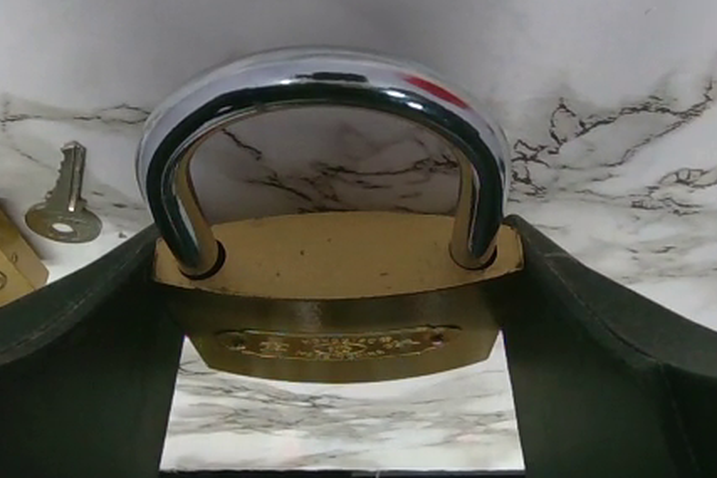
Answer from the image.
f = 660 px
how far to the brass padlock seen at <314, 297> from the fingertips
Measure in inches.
1.6 in
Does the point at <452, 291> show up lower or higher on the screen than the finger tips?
lower
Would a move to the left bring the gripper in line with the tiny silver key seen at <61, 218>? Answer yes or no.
yes
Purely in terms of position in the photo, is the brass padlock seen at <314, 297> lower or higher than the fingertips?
lower
